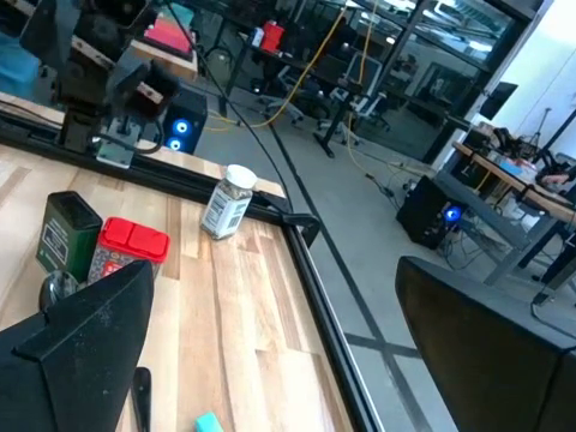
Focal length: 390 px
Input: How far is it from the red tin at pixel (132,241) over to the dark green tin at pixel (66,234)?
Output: About 62 mm.
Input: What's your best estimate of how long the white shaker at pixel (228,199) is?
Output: Somewhere around 114 mm.
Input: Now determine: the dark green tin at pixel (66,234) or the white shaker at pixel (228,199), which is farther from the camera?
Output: The white shaker is farther.
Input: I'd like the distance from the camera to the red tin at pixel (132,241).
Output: It's 372 mm away.
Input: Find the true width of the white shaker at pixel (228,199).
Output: Looks like 54 mm.
